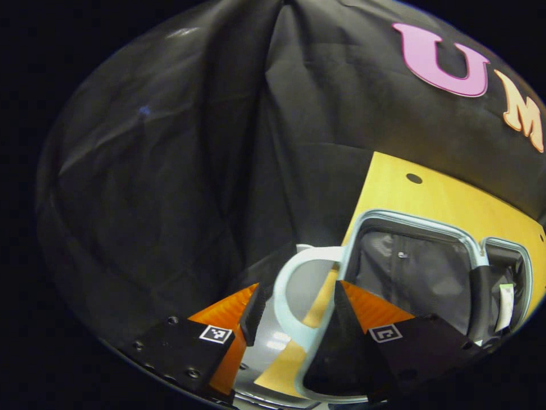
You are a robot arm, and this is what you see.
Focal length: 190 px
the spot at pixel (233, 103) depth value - 0.407 meters.
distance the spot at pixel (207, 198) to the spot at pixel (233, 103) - 0.291 meters.
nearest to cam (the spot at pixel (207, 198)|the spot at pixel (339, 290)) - The spot at pixel (339, 290).
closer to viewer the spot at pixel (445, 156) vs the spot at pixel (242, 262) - The spot at pixel (445, 156).
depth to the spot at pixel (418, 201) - 0.340 meters.
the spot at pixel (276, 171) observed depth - 0.702 meters.
